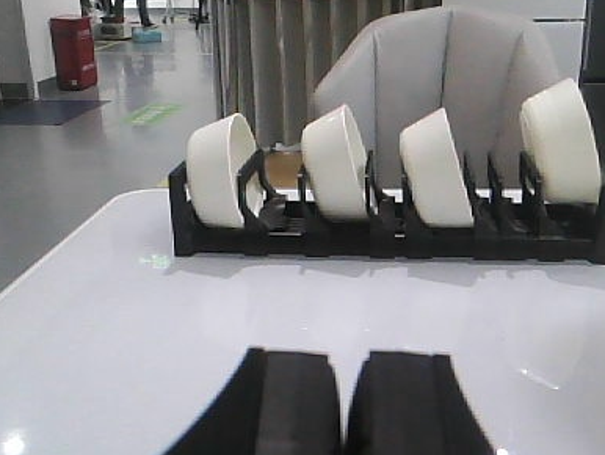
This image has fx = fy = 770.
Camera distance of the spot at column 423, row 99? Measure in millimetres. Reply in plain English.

The spot at column 423, row 99 appears at a camera distance of 1553 mm.

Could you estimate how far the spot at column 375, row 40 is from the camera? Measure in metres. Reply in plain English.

From the lens, the spot at column 375, row 40 is about 1.549 m away.

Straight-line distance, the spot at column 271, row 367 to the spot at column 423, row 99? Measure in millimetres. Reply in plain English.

The 3D distance between the spot at column 271, row 367 and the spot at column 423, row 99 comes to 1494 mm.

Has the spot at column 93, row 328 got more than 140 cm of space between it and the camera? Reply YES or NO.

NO.

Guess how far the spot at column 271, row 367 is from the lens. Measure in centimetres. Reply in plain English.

From the viewpoint of this photo, the spot at column 271, row 367 is 10.7 cm away.

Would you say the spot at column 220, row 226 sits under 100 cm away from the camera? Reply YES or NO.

YES.

